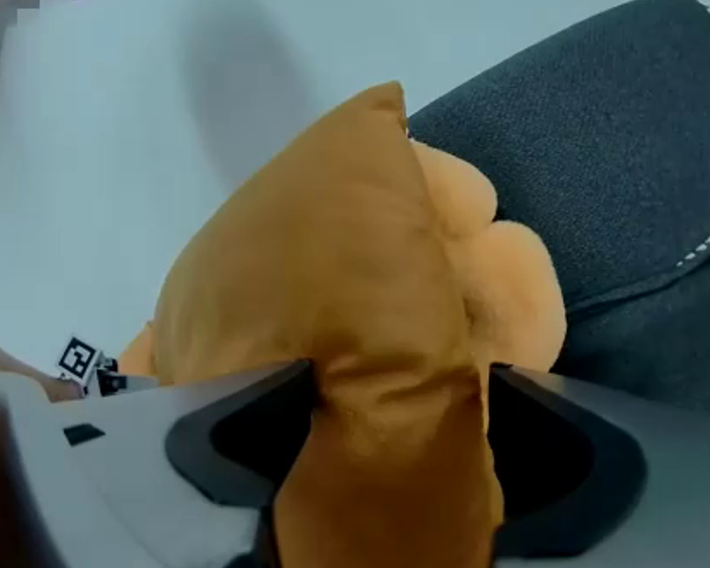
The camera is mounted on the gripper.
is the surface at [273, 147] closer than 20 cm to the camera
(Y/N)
N
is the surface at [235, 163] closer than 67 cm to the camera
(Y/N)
Y
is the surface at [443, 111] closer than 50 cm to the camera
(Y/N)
Y
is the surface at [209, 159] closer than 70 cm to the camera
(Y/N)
Y
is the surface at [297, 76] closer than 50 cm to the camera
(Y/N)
Y
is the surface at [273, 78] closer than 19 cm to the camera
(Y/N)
N
